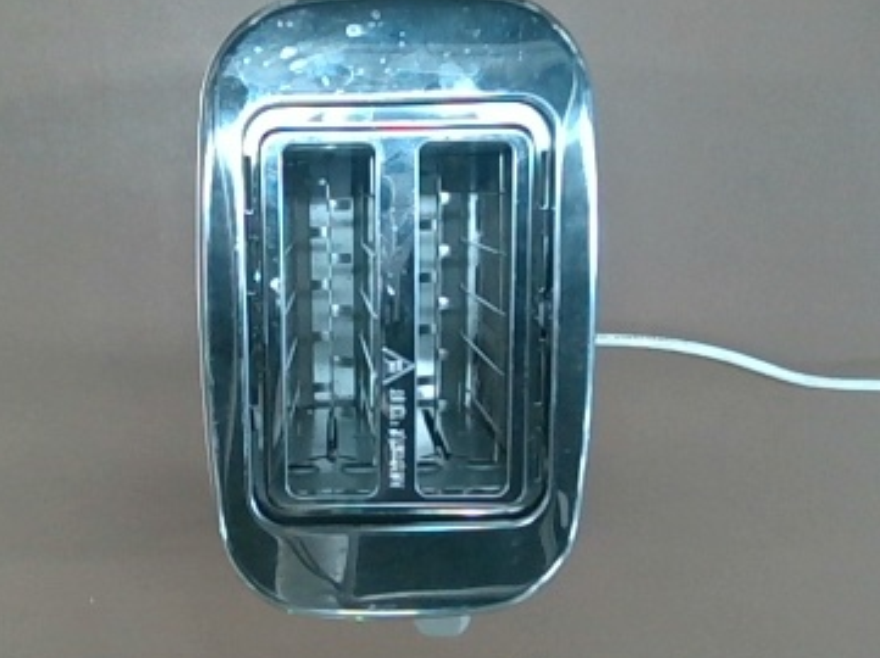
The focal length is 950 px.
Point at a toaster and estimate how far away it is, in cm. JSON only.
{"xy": [396, 330], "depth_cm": 37.5}
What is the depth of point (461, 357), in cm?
45.5
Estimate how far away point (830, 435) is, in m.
0.558
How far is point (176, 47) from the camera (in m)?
0.530
